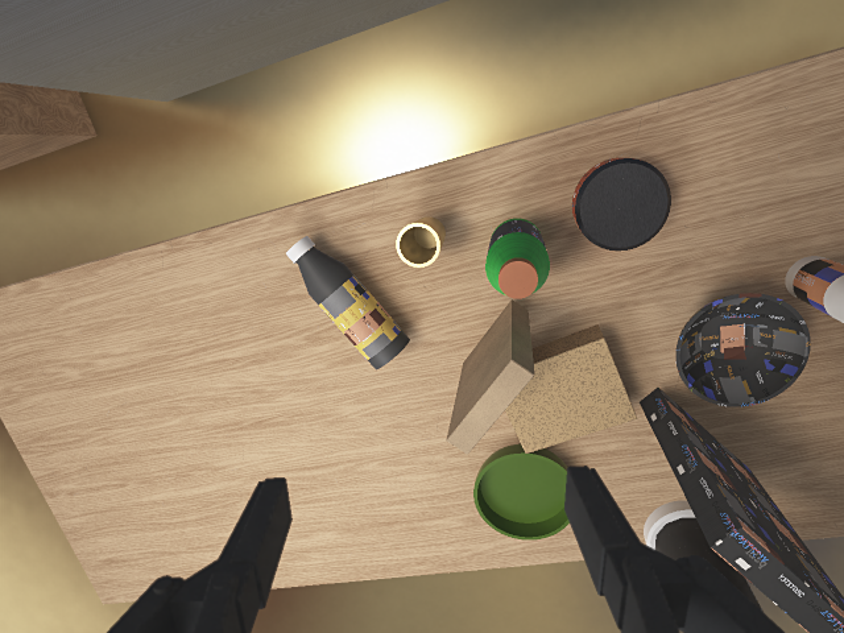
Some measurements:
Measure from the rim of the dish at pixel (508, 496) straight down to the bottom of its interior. 2 centimetres.
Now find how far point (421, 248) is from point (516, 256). 16 centimetres.
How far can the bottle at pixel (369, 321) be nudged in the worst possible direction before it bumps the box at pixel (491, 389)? 7 centimetres.
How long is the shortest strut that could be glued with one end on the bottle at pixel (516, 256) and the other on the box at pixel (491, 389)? 3 centimetres.
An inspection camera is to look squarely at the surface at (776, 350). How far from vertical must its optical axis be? 51 degrees.
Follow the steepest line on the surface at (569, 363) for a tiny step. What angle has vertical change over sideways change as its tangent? 0 degrees.
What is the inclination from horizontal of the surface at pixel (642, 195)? 0 degrees.
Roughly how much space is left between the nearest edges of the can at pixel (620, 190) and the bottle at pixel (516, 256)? 3 centimetres.
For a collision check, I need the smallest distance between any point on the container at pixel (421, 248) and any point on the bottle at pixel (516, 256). 4 centimetres.
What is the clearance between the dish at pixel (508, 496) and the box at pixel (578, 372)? 1 centimetre.
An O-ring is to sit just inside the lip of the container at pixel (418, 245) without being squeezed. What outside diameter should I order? 4 centimetres.
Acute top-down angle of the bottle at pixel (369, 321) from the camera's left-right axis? 49 degrees.
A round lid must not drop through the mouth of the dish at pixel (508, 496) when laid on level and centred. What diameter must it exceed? 11 centimetres.
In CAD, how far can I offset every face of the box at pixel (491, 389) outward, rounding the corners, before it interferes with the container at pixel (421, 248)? 9 centimetres.
